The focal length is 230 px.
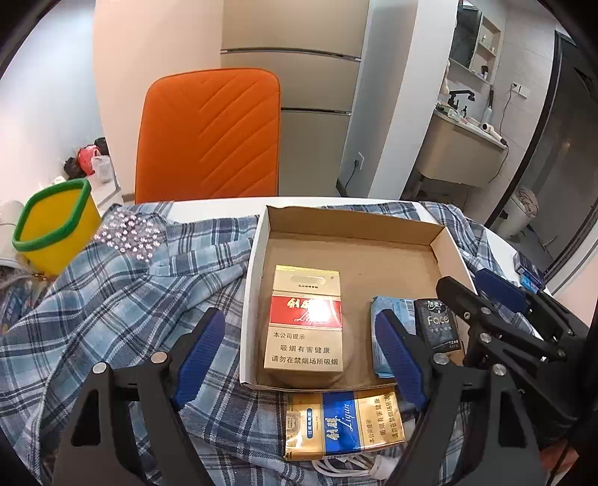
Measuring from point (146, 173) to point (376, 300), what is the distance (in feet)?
1.896

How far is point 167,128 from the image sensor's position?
16.21 inches

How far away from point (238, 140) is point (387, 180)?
3.306 ft

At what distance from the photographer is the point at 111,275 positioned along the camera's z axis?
17.8 centimetres

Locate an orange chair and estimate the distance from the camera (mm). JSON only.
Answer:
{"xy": [209, 138], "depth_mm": 432}

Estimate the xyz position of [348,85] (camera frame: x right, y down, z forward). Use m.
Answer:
(0.195, -0.640, 0.712)

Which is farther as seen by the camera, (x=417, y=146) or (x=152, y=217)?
(x=417, y=146)

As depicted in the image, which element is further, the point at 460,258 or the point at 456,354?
the point at 460,258

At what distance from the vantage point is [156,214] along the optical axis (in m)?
0.271

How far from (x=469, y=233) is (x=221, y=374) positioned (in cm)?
41.8

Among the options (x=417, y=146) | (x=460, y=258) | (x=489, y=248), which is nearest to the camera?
(x=460, y=258)

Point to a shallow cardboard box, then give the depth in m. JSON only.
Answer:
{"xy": [254, 299], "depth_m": 0.192}

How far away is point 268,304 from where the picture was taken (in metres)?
0.214

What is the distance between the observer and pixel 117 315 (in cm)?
15.5

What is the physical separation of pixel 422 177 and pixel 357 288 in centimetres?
176.8

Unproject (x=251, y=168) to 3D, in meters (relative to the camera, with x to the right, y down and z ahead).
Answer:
(-0.097, -0.168, 0.452)

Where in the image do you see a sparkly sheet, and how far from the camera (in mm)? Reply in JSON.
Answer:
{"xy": [131, 236], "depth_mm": 228}

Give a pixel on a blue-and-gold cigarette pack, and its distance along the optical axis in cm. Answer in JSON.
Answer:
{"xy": [344, 426], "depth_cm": 12.6}

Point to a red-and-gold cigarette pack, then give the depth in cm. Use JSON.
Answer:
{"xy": [305, 322], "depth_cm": 16.5}

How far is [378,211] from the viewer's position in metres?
0.343

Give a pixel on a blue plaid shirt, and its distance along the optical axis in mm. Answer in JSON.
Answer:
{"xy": [112, 299], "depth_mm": 161}

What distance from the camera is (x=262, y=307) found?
0.212 meters

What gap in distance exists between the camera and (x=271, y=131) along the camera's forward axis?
1.342ft
